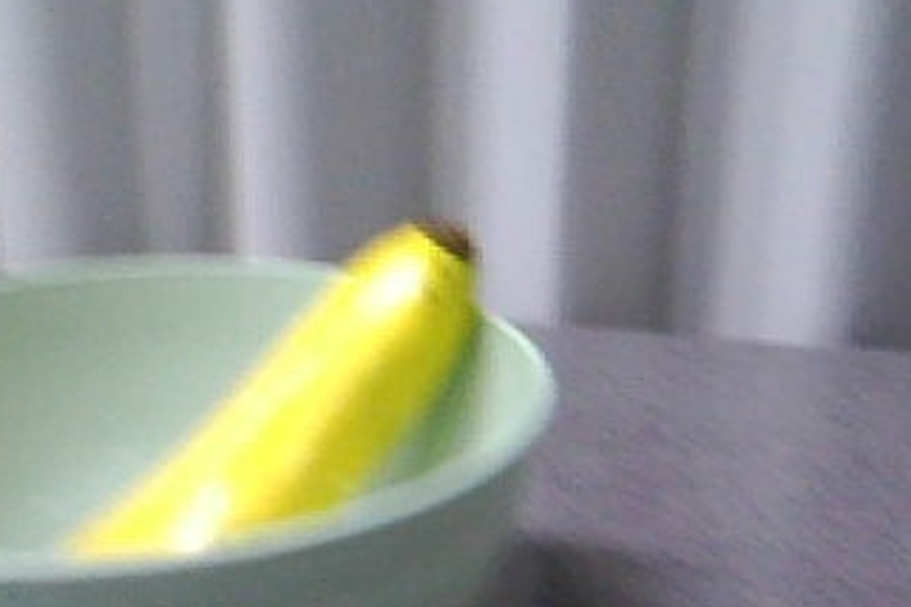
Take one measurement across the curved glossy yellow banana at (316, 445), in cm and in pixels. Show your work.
True size ≈ 4.4 cm
Endpoints: (248, 376), (361, 491)
Apparent size = √((361 - 248)² + (491 - 376)²) = 161 px
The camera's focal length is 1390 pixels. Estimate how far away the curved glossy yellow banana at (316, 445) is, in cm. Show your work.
Distance from the camera = focal length · true size / apparent size = 1390 · 4.4 / 161 = 38.0 cm
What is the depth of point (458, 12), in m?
0.674
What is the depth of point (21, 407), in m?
0.401
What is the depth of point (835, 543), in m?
0.468
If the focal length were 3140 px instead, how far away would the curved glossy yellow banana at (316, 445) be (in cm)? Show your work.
Distance from the camera = focal length · true size / apparent size = 3140 · 4.4 / 161 = 85.8 cm
